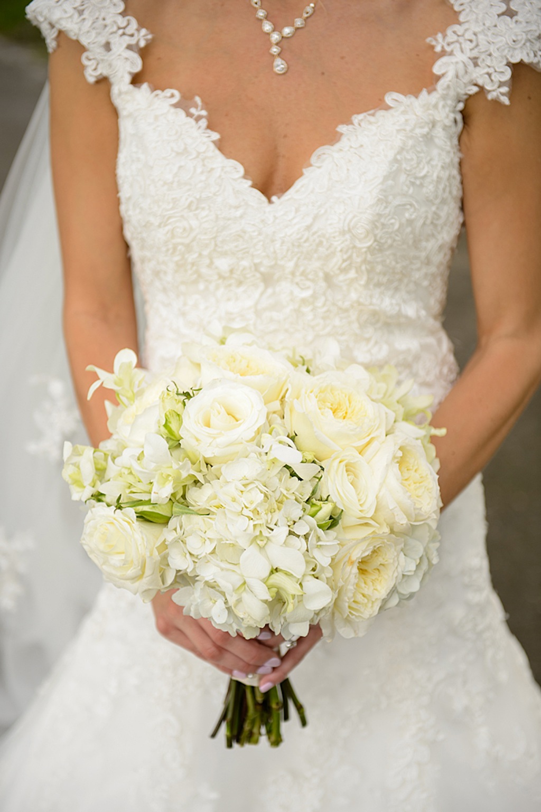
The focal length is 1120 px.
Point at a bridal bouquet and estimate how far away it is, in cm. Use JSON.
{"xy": [261, 497], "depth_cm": 78.5}
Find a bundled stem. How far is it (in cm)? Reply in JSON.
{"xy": [257, 713], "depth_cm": 100.7}
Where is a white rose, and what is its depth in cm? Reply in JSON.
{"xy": [333, 415], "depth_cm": 82.6}
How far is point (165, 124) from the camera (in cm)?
103.7
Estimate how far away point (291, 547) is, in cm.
79.4
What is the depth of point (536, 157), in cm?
103.4
